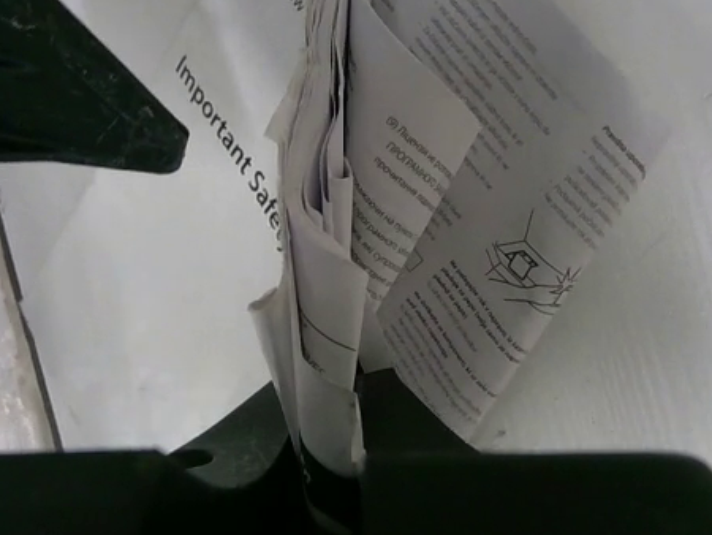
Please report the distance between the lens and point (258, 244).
Point (258, 244) appears at a camera distance of 23.9 centimetres.

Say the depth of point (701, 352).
The depth of point (701, 352) is 17.9 centimetres.

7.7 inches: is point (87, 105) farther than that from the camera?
No

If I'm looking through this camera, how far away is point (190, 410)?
The camera is separated from point (190, 410) by 26.5 centimetres.

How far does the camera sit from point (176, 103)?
Relative to the camera, point (176, 103) sits at a depth of 24.4 centimetres.

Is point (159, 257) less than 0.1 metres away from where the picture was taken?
No

